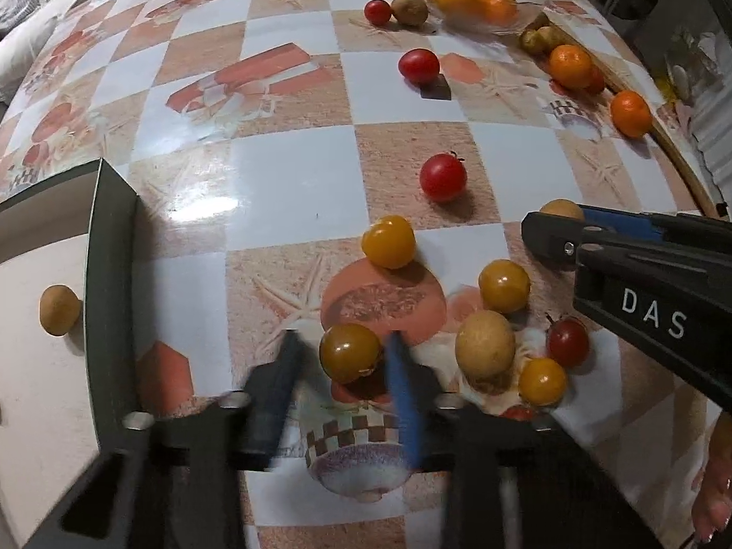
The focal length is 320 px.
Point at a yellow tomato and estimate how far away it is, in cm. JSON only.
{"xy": [349, 352], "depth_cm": 10.8}
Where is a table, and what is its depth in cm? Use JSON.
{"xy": [288, 172], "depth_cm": 15.1}
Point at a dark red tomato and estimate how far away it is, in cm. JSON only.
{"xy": [567, 343], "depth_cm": 11.0}
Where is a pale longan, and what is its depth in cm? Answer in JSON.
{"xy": [485, 344], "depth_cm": 10.7}
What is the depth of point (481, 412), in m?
0.07
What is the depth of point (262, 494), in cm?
10.7
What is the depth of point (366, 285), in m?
0.14
